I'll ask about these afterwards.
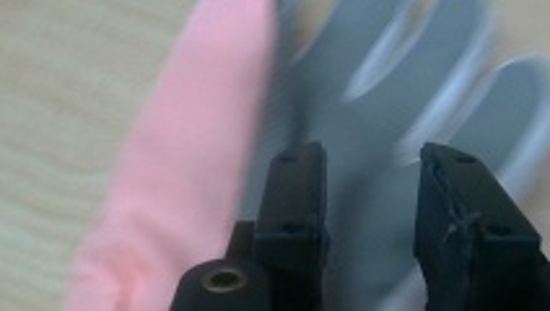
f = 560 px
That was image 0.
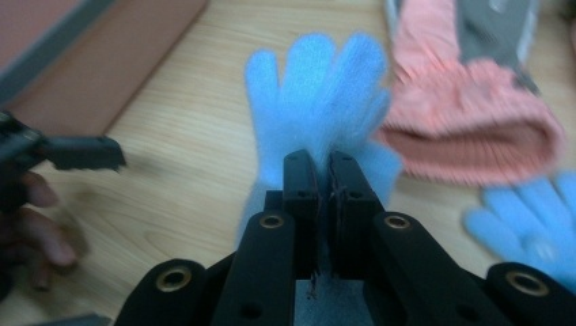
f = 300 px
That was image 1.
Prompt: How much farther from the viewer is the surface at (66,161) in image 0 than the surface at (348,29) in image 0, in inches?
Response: 1.1 inches

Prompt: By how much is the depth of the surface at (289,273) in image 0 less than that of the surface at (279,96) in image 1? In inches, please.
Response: 2.1 inches

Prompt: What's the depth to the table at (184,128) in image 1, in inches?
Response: 10.0 inches

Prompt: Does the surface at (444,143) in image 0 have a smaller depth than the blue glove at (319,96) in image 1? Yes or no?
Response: No

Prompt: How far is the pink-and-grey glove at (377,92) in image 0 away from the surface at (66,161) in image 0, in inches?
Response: 4.5 inches

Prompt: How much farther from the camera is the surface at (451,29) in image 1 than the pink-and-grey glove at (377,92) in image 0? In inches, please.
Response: 1.1 inches

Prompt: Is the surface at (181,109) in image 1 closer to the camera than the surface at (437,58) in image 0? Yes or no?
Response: No

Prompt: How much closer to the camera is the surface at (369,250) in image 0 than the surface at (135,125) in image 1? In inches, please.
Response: 5.2 inches

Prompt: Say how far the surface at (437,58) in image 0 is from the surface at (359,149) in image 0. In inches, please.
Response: 1.5 inches

